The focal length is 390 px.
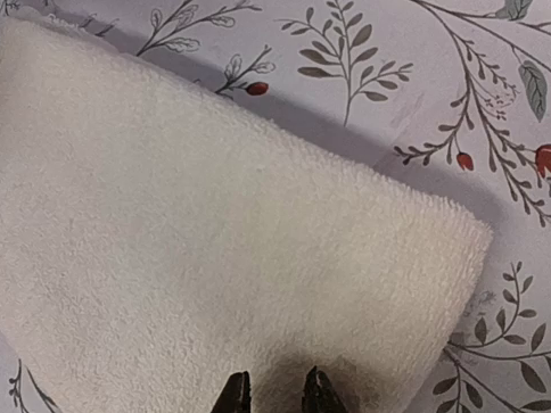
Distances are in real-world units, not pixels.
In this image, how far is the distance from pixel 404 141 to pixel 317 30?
0.05 meters

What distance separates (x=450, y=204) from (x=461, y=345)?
4.2cm

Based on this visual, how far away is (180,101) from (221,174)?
0.03 m

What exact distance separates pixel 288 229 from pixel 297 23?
81 mm

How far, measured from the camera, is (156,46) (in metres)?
0.15

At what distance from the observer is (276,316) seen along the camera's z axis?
0.344ft

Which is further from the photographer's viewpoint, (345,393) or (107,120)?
(107,120)

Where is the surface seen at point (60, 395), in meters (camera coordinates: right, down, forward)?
(-0.080, 0.072, 0.118)

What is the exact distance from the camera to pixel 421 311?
3.78 inches

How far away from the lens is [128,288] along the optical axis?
0.12 metres

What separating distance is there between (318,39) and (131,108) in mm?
73

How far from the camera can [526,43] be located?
0.11 metres

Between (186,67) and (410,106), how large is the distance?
0.09 metres

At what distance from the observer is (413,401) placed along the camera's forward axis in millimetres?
99

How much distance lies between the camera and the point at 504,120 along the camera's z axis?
0.11m

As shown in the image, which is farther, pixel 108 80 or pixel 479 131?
pixel 108 80

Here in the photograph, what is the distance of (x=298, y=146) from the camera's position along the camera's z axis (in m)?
0.11

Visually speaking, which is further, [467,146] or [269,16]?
[269,16]

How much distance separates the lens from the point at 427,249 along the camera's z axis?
0.10 meters

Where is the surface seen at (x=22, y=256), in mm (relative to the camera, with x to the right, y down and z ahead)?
(-101, 21, 132)

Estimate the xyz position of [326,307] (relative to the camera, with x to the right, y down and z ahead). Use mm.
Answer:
(14, 27, 102)
